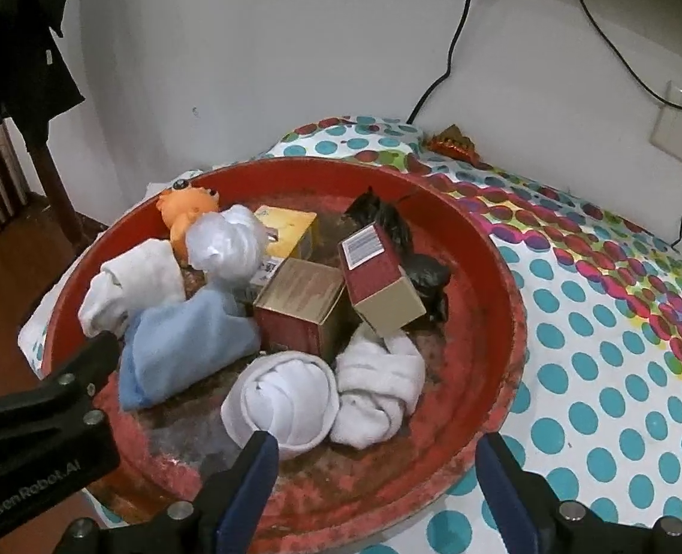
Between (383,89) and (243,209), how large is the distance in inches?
12.96

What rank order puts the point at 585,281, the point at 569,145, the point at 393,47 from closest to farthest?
the point at 585,281, the point at 569,145, the point at 393,47

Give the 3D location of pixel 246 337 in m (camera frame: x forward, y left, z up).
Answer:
(0.209, 0.056, -0.034)

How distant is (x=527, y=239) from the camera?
315 mm

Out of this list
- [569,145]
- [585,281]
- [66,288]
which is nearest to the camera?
[66,288]

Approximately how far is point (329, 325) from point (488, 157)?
1.181 ft

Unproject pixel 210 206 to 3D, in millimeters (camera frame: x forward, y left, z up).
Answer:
(294, 110, 61)

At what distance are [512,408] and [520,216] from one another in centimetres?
21.7

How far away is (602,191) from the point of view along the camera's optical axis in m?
0.37

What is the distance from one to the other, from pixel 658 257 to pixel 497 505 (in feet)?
1.38

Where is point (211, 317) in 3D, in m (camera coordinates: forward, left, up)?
(0.192, 0.071, -0.020)

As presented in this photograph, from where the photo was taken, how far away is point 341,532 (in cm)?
11.8

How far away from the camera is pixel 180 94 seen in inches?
25.21

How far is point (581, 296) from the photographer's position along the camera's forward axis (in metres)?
0.27

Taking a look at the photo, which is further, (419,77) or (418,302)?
(419,77)

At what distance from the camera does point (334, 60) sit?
0.46 m

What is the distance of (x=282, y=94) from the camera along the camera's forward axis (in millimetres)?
536

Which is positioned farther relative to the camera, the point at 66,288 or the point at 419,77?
the point at 419,77

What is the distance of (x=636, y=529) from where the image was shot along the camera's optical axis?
4.9 centimetres

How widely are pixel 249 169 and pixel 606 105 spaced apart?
0.39 meters

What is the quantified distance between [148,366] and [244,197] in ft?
0.69

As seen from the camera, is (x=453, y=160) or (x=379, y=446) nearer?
(x=379, y=446)

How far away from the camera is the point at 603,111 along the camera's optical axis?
0.31m
